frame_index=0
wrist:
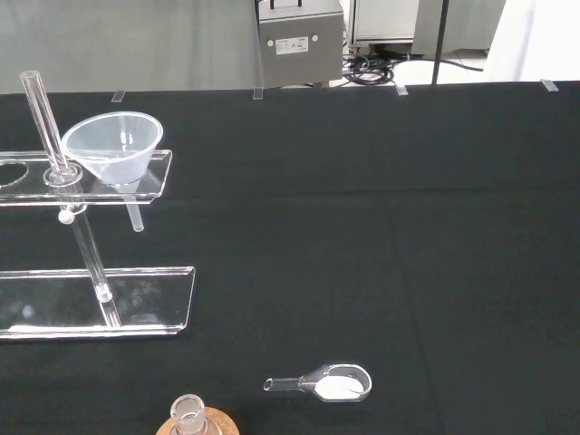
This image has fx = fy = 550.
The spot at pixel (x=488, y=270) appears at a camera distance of 693mm.
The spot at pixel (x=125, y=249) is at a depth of 721mm.
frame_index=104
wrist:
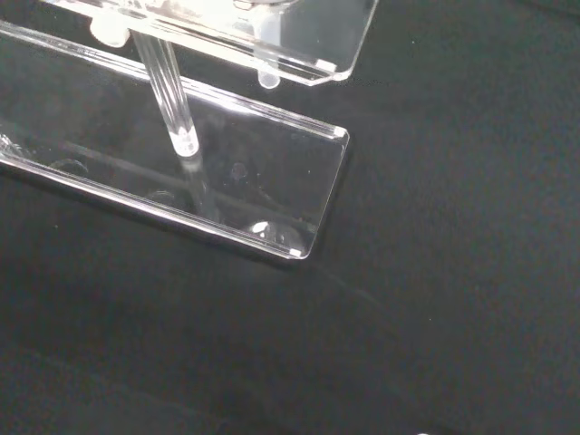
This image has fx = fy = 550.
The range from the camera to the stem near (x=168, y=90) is 299mm.
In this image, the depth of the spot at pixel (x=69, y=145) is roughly 369mm.
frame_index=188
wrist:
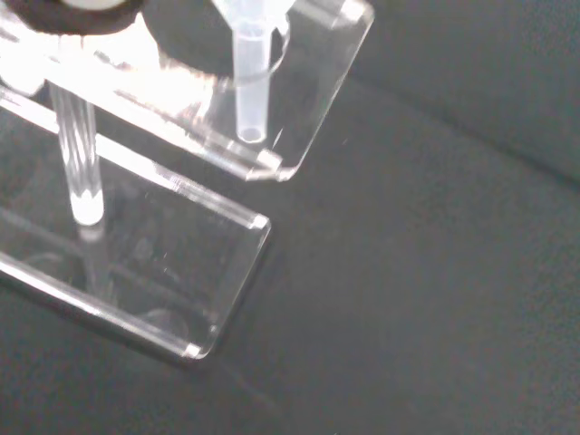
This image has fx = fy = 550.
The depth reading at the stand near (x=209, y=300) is 328mm.
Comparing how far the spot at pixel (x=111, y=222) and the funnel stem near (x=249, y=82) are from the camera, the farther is the spot at pixel (x=111, y=222).
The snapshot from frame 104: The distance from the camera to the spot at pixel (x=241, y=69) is 397mm.
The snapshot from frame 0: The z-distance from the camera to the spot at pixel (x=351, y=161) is 878mm.
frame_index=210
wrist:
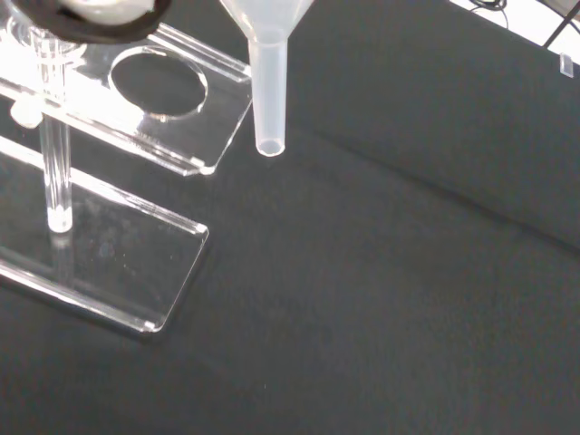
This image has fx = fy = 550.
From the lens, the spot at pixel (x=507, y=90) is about 695mm away.
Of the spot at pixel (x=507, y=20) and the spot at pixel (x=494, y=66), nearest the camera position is the spot at pixel (x=494, y=66).
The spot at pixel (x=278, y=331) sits 425mm from the camera.
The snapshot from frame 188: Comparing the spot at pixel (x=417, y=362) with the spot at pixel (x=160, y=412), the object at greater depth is the spot at pixel (x=417, y=362).
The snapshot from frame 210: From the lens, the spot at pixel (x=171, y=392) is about 377mm away.
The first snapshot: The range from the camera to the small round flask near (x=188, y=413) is 450mm.
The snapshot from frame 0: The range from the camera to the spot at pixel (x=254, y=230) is 751mm.
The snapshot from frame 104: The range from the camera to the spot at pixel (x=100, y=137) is 372mm.
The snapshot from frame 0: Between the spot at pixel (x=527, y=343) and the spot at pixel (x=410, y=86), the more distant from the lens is the spot at pixel (x=410, y=86).
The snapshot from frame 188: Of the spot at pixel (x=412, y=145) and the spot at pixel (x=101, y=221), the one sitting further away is the spot at pixel (x=412, y=145).
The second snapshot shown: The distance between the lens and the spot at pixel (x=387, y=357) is 331mm.
